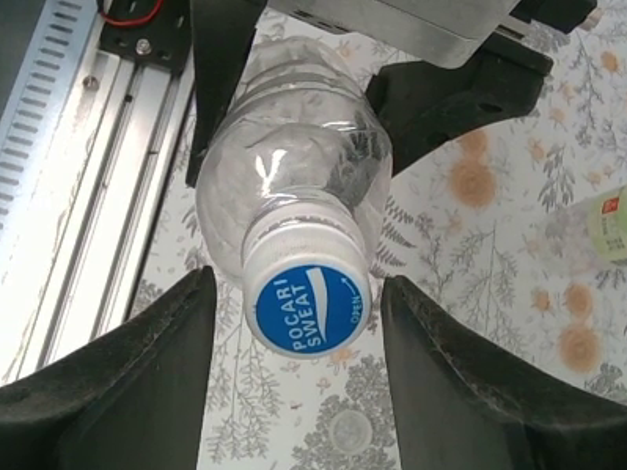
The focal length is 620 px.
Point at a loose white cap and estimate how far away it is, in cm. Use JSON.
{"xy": [348, 431], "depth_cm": 48.0}
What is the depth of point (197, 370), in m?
0.124
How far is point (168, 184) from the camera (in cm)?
49.2
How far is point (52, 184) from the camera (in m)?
0.468
